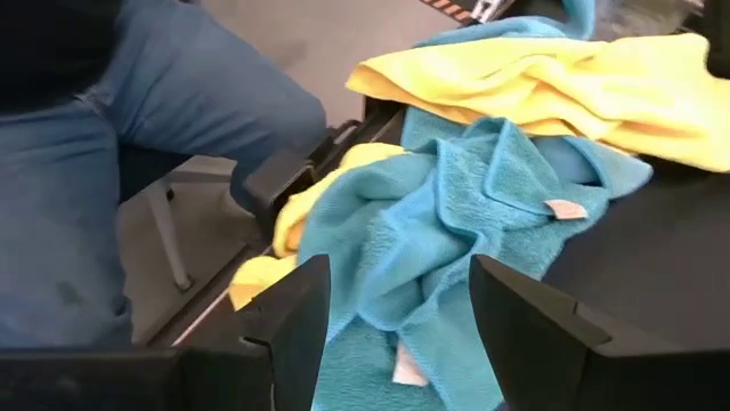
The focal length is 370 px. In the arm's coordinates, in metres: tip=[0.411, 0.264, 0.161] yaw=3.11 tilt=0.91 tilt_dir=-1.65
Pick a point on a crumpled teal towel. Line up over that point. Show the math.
Crumpled teal towel: pixel (457, 217)
Going straight down, the gripper lands at: (374, 347)
Offset right in the picture ≈ 0.049 m
Offset up in the picture ≈ 0.071 m
Picture right, in the arm's axes = (cos(yaw), sin(yaw)) = (cos(3.11), sin(3.11)) = (-1.000, 0.032)
Picture up, in the arm's axes = (-sin(yaw), cos(yaw)) = (-0.032, -1.000)
Move = offset right × picture right + offset up × picture up = 0.049 × (-1.000, 0.032) + 0.071 × (-0.032, -1.000) = (-0.051, -0.069) m
Goal = tip + move = (0.411, 0.264) + (-0.051, -0.069) = (0.360, 0.195) m
Length of the move = √((-0.051)² + (-0.069)²) = 0.086 m
Lined up before the move (within 0.02 m)? 0.086 ≥ 0.02, so no
